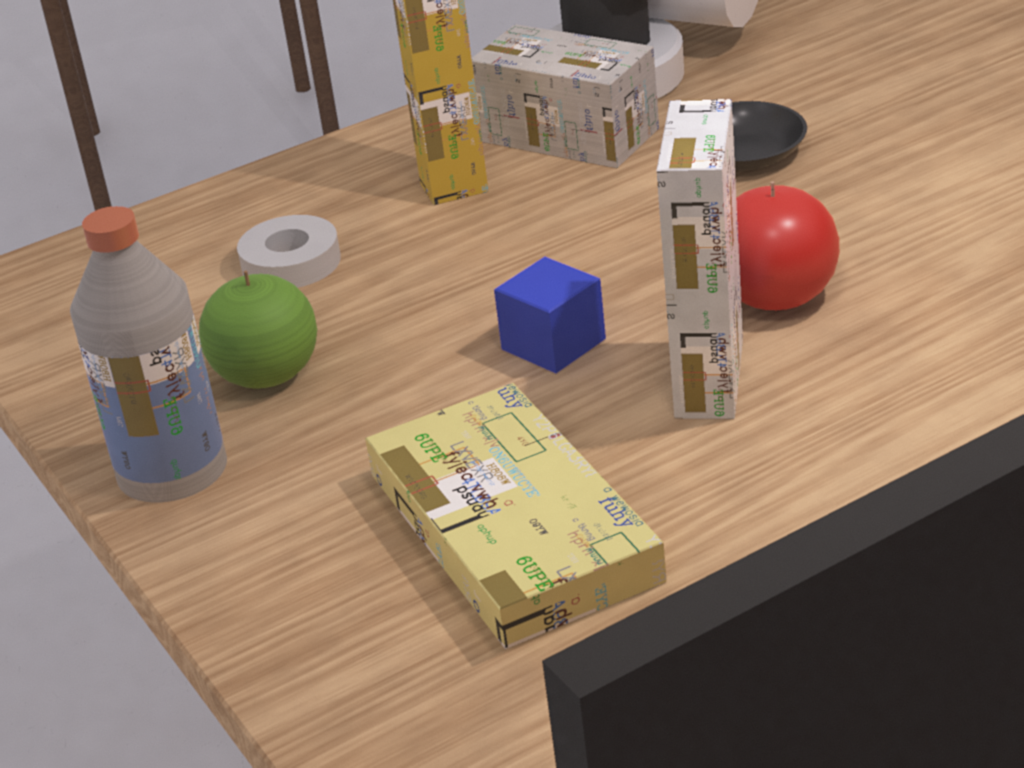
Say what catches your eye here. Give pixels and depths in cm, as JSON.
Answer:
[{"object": "bottle", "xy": [145, 365], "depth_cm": 113.8}]

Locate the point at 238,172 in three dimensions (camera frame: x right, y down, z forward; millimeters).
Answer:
(-214, -166, 1537)

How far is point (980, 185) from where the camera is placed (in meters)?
1.40

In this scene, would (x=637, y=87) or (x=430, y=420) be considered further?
(x=637, y=87)

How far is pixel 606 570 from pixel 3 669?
4.690 feet

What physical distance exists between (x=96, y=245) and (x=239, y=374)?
6.62 inches

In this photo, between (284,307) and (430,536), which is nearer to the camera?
(430,536)

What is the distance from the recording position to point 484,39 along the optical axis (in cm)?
360.6

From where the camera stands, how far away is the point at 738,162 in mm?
1425

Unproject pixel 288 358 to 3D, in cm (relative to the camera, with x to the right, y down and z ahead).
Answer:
(-14.3, -1.6, 125.1)

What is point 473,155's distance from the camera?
1.45 meters

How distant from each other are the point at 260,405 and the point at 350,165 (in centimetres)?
32.0

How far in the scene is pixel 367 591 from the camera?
1105 mm

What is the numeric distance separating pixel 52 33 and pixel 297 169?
5.061ft

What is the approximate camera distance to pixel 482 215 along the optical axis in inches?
56.71

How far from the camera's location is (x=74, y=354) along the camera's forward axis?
134.3 centimetres

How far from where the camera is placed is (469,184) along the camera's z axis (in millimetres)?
1459

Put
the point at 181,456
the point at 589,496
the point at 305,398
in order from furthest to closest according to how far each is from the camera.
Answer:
the point at 305,398, the point at 181,456, the point at 589,496
